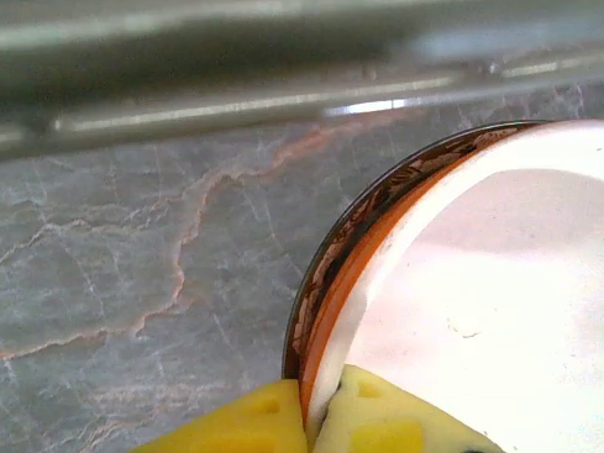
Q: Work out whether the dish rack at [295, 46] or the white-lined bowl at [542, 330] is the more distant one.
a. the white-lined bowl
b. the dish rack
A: b
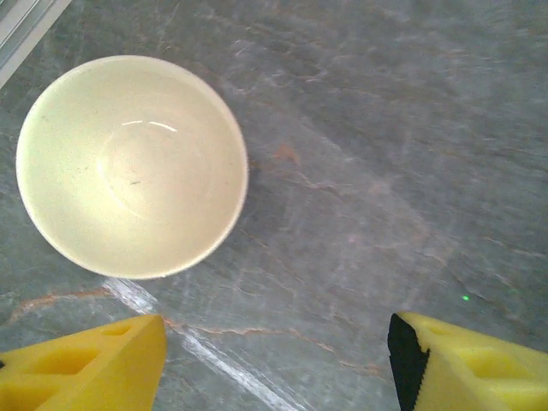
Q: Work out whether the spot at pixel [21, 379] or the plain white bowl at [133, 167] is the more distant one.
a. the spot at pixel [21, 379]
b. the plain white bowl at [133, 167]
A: b
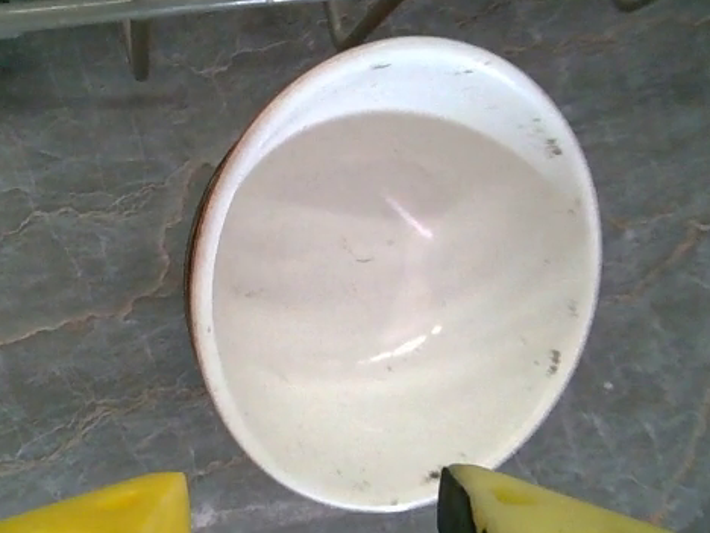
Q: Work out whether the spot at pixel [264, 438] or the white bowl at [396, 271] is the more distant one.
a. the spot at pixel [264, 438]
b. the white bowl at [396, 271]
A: b
